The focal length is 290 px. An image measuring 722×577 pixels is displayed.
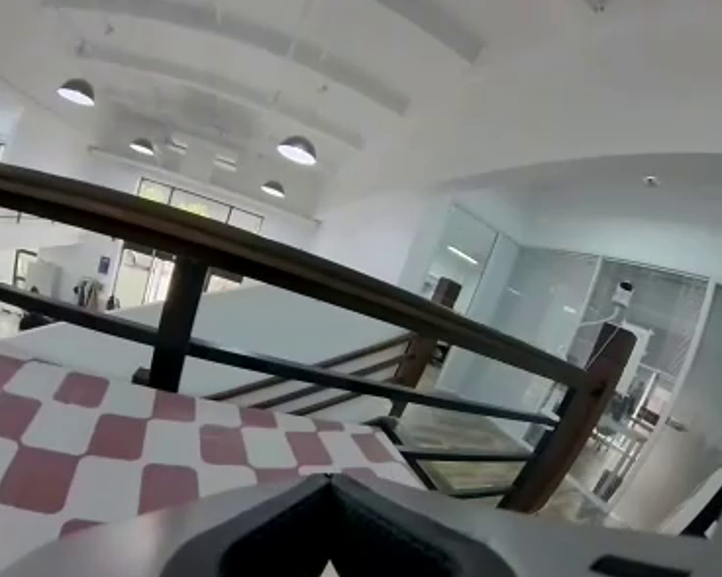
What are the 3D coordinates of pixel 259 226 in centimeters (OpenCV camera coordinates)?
(-211.0, -135.3, 606.5)

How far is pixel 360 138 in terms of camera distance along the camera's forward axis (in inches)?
197.54

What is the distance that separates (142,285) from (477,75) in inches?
307.36

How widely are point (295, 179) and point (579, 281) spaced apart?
527.3cm

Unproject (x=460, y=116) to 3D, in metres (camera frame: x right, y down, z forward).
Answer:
(0.996, -1.718, 2.779)

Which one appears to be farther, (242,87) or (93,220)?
(242,87)

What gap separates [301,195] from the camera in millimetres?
6075

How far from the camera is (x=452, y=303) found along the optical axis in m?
2.295

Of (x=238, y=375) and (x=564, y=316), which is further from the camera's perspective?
(x=564, y=316)

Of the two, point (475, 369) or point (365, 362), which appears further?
point (475, 369)

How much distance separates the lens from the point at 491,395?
350.6 cm

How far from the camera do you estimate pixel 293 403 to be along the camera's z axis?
1.978m

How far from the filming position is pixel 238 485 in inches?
10.80

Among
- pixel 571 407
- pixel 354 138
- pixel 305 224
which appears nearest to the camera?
pixel 571 407

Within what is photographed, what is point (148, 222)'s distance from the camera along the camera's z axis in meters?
0.402

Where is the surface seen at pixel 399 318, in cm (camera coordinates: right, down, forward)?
(7.9, 6.2, 60.8)

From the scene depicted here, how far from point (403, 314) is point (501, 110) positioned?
8.163ft

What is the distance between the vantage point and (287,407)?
194.4cm

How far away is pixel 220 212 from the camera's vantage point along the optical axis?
19.167 ft

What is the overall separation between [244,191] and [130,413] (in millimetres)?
6284

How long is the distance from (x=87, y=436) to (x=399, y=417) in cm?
238.4

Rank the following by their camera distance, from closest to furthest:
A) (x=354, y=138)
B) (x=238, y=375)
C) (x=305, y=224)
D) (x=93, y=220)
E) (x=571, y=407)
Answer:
(x=93, y=220) < (x=571, y=407) < (x=238, y=375) < (x=354, y=138) < (x=305, y=224)

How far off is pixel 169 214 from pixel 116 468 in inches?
14.74
